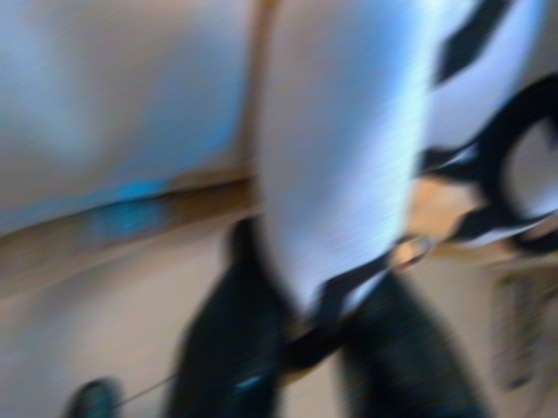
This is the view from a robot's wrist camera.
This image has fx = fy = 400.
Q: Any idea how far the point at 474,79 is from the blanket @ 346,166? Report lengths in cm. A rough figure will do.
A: I'd say 3 centimeters.
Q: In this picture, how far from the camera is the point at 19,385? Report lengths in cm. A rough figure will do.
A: The point at 19,385 sits about 46 centimeters away.
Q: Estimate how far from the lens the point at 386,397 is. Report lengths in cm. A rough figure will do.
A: Roughly 6 centimeters from the viewpoint.
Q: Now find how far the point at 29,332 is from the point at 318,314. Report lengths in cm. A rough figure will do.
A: Close to 51 centimeters.
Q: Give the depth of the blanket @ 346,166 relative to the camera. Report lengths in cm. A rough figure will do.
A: Somewhere near 6 centimeters.
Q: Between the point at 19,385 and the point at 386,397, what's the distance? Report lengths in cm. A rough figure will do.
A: That's roughly 54 centimeters.
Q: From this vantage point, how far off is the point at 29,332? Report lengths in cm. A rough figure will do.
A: Looks like 46 centimeters.
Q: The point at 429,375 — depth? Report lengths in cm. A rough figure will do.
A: About 6 centimeters from the camera.
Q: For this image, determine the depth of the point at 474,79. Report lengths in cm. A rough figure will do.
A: Maybe 7 centimeters.
